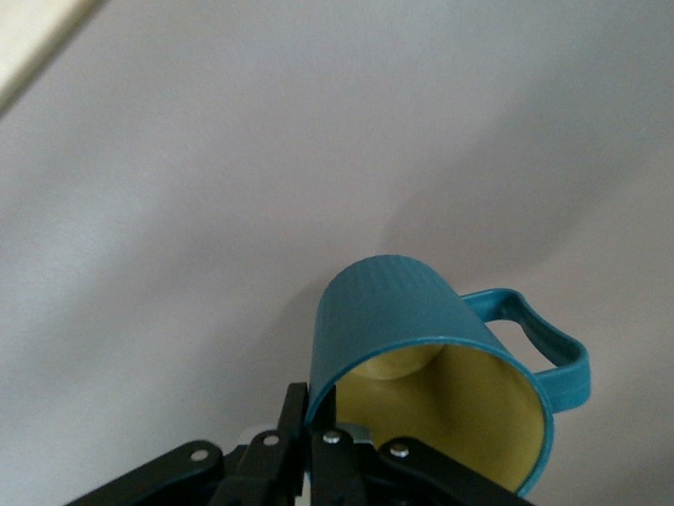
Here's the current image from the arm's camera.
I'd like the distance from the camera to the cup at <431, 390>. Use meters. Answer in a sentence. Judging by eye, the cup at <431, 390> is 0.231 meters from the camera.
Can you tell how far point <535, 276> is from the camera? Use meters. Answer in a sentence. The camera is separated from point <535, 276> by 0.315 meters.
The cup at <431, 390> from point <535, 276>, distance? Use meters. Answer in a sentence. The cup at <431, 390> and point <535, 276> are 0.144 meters apart.
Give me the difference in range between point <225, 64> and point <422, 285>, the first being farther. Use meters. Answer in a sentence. The front-to-back separation from point <422, 285> back to point <225, 64> is 0.078 meters.
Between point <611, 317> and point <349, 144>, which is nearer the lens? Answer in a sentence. Of point <349, 144> and point <611, 317>, the lower depth value goes to point <349, 144>.
